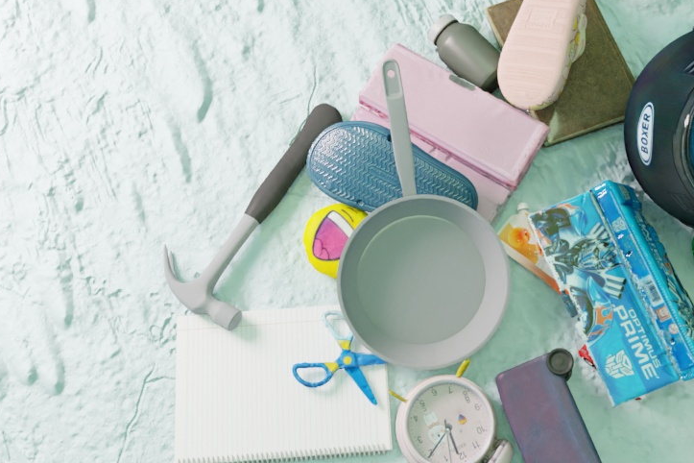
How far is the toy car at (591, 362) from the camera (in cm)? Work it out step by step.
Edge pixels: (579, 348), (637, 400)
Actual size ~ 9.1 cm
Size in the image = sqrt((637 - 579)**2 + (400 - 348)**2) = 78 px
Focal length ~ 880 px
Depth = focal length * actual size / size in the image = 880 * 9.1 / 78 = 102.7 cm
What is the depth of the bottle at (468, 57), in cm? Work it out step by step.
Edge pixels: (432, 25), (498, 87)
Actual size ~ 11.6 cm
Size in the image = sqrt((498 - 432)**2 + (87 - 25)**2) = 91 px
Depth = focal length * actual size / size in the image = 880 * 11.6 / 91 = 112.2 cm
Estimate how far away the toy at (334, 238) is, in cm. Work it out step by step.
Edge pixels: (348, 205), (316, 270)
Actual size ~ 8.8 cm
Size in the image = sqrt((348 - 316)**2 + (270 - 205)**2) = 72 px
Depth = focal length * actual size / size in the image = 880 * 8.8 / 72 = 107.6 cm
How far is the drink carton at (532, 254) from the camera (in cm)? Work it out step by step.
Edge pixels: (523, 203), (558, 292)
Actual size ~ 11.7 cm
Size in the image = sqrt((558 - 523)**2 + (292 - 203)**2) = 96 px
Depth = focal length * actual size / size in the image = 880 * 11.7 / 96 = 107.2 cm
